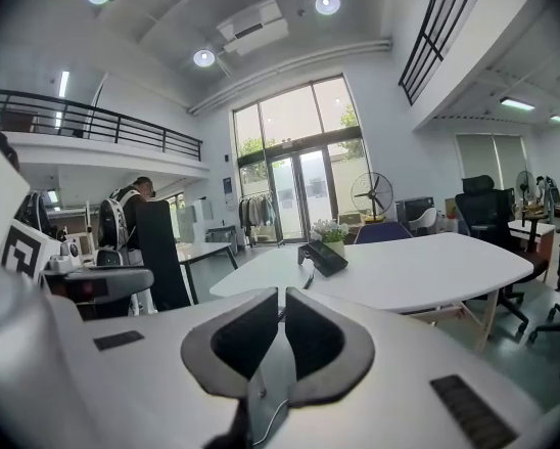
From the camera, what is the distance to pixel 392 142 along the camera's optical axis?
103.94 inches

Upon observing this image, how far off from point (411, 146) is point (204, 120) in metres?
6.16

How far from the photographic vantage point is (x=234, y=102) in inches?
155.07

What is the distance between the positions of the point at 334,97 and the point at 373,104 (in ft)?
3.51

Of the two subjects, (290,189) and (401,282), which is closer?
(401,282)

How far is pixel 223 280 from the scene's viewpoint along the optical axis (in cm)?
63.4

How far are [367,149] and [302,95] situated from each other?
2.41 meters

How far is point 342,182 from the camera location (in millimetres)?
3475

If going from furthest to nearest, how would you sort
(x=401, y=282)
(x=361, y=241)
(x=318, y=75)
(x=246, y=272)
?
(x=318, y=75)
(x=361, y=241)
(x=246, y=272)
(x=401, y=282)

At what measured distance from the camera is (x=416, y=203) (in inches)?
84.99

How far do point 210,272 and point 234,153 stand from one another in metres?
3.34

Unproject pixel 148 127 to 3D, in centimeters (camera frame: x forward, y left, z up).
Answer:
(295.4, 355.4, 253.6)

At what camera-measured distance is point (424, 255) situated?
19.18 inches

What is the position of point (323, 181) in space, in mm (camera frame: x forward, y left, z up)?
(3636, -1073, 1056)

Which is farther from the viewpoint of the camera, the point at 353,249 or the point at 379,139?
the point at 379,139

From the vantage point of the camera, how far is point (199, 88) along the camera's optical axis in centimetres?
406.0

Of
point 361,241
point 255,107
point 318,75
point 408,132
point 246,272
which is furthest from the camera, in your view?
point 255,107

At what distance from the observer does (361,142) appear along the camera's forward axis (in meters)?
3.15

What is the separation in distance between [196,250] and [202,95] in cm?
575.9

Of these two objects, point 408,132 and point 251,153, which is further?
point 251,153

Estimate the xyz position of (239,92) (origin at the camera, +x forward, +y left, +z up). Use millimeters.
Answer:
(3640, 1235, 3917)

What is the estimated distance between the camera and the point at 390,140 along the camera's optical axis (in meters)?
2.65

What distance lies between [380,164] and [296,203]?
7.234 feet
